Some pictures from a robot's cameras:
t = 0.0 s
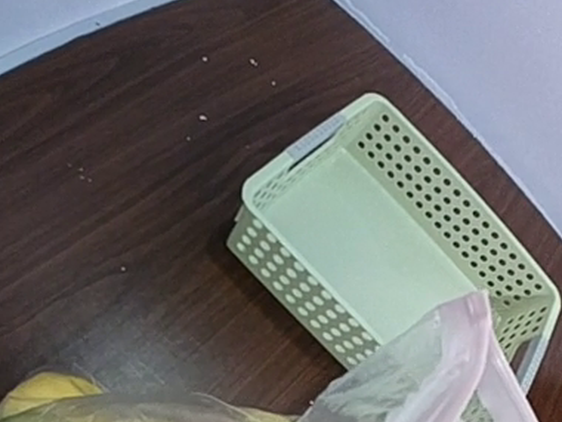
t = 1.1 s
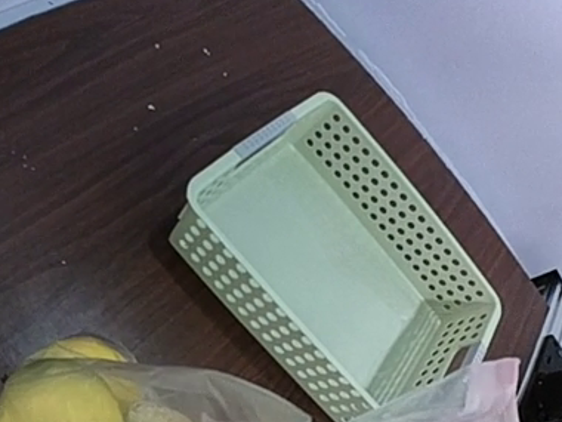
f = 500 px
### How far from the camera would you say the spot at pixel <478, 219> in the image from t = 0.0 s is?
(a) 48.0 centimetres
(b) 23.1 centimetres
a

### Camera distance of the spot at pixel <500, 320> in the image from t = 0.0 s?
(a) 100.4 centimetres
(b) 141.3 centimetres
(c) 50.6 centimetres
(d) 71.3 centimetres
c

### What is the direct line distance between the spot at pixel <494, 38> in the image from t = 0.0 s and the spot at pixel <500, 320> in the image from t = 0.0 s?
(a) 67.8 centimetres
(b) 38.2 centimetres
b

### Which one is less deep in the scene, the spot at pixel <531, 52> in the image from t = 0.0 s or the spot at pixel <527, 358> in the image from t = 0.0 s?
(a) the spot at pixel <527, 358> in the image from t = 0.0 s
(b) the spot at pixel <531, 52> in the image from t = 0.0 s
a

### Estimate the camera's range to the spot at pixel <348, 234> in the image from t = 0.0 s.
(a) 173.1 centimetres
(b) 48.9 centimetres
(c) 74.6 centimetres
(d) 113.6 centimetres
b

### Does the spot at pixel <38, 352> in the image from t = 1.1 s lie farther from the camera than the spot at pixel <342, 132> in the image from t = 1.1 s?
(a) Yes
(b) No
b

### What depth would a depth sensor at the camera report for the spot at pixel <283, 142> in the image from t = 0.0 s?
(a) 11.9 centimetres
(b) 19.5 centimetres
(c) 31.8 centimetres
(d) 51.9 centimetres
d

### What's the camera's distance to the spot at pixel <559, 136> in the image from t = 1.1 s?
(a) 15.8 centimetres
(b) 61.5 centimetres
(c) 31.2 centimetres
b

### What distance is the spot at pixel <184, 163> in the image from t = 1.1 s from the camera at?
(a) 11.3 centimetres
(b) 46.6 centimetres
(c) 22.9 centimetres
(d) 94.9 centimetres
b

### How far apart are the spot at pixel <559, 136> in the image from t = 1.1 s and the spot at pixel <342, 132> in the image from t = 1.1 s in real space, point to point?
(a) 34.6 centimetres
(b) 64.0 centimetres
a

